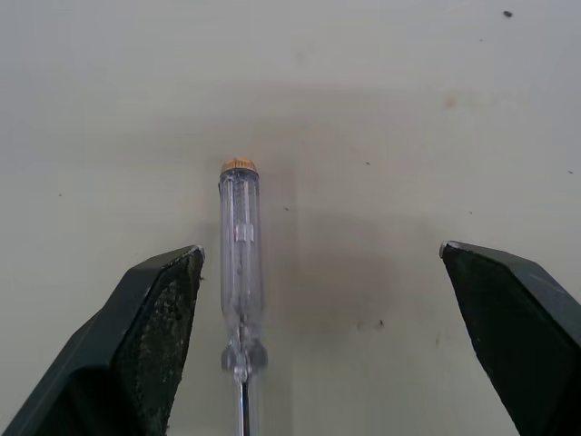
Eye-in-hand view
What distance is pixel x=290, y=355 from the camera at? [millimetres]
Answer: Approximately 109 millimetres.
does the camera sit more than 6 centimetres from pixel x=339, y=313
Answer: Yes.
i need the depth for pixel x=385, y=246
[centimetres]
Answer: Approximately 12.4 centimetres.
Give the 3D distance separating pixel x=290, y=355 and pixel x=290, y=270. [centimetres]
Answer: Approximately 2.7 centimetres.
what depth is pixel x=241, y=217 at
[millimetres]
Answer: Approximately 118 millimetres.
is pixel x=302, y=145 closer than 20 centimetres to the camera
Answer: Yes.
